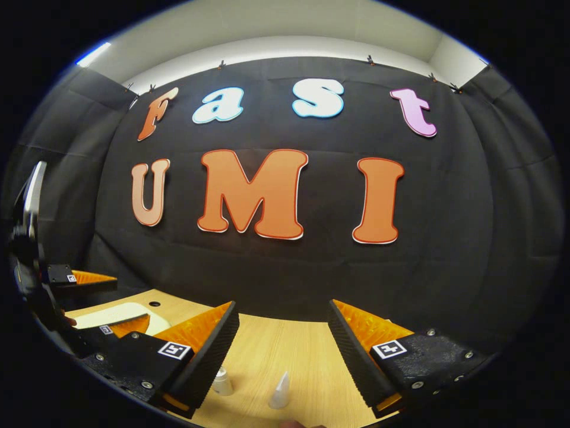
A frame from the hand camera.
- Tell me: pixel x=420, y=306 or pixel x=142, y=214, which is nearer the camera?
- pixel x=420, y=306
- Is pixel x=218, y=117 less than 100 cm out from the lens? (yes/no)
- yes
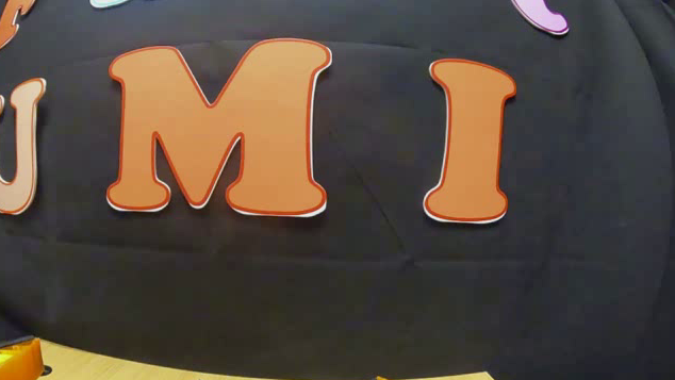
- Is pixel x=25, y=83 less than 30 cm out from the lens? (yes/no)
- no
